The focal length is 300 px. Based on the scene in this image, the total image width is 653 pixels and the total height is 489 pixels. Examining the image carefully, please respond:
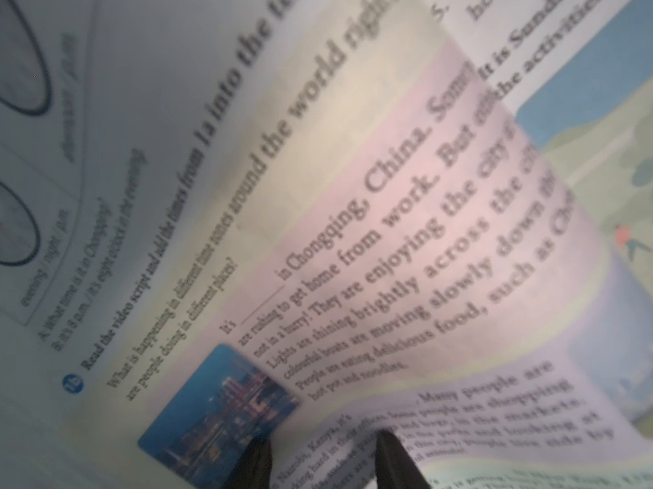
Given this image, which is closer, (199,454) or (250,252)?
(250,252)

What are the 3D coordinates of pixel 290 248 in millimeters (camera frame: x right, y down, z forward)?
(-8, 1, 68)

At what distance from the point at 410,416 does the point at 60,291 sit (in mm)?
104

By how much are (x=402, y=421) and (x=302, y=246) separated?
6.1 centimetres

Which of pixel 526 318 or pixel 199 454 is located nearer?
pixel 526 318

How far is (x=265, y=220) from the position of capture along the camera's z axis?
0.216ft

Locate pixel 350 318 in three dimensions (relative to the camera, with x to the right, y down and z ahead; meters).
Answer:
(0.006, 0.017, 0.075)

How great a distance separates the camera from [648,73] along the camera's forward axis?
0.069 metres

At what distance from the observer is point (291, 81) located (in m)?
0.055

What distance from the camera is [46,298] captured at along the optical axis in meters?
0.083

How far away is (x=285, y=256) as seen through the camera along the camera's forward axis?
0.069 meters

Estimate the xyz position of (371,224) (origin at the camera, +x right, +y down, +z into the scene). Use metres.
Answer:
(0.009, -0.004, 0.060)

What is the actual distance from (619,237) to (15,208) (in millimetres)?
153

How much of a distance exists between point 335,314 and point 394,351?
18mm

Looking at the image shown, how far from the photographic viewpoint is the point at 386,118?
0.184 ft

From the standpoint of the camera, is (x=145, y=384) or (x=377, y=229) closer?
(x=377, y=229)

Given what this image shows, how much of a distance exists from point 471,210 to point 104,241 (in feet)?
0.291

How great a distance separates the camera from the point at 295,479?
0.311ft

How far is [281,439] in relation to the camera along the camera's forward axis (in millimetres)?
92

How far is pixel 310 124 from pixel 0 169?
0.256ft

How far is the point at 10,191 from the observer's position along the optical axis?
7.6 centimetres
